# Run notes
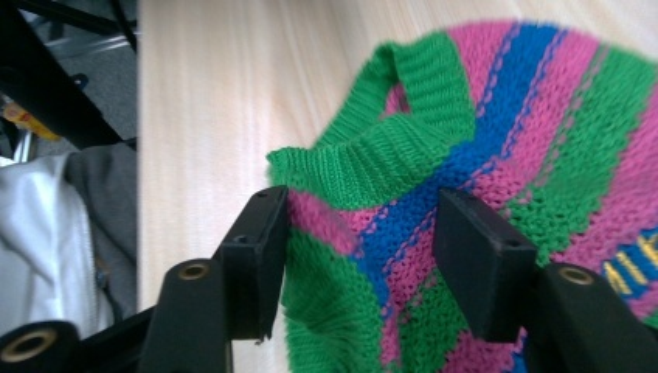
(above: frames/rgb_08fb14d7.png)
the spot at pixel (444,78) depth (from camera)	12.5 centimetres.
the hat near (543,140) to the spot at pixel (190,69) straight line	16.5 centimetres.
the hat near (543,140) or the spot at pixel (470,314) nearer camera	The spot at pixel (470,314).
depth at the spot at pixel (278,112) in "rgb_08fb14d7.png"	16.0 centimetres.
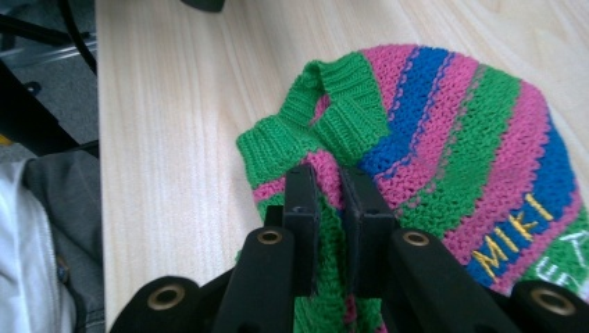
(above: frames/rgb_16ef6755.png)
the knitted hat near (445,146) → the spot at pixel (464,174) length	1.5 centimetres.
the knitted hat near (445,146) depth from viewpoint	11.1 centimetres.
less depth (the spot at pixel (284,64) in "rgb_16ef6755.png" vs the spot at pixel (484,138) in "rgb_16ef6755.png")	The spot at pixel (484,138) in "rgb_16ef6755.png".
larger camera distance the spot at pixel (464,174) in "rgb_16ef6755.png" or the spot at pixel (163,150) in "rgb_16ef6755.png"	The spot at pixel (163,150) in "rgb_16ef6755.png".
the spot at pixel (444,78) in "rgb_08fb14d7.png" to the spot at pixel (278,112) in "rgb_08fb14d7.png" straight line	7.6 centimetres.
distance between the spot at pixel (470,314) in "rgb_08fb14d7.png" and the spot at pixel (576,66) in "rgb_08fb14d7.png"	9.1 centimetres.
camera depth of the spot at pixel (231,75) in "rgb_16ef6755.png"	17.8 centimetres.
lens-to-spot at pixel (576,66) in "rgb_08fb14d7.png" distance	11.0 centimetres.
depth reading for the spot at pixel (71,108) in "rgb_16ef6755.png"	106.3 centimetres.
